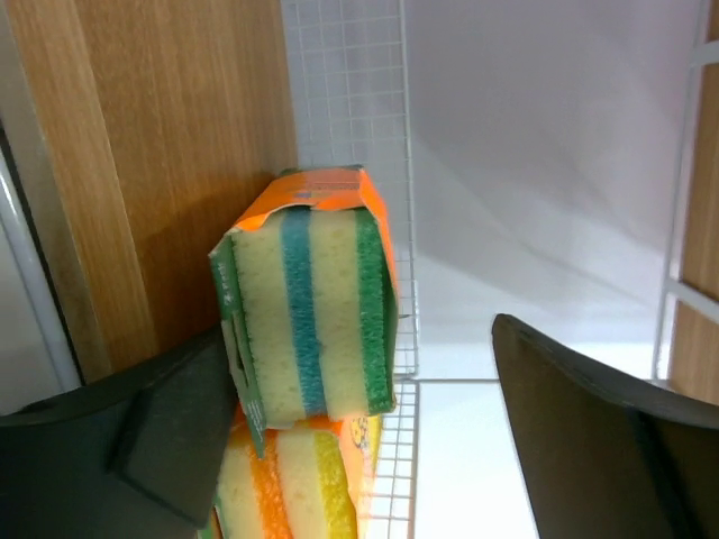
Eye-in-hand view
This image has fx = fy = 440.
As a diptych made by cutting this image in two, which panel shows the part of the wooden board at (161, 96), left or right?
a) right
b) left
b
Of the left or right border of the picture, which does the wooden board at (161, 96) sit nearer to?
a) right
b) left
b
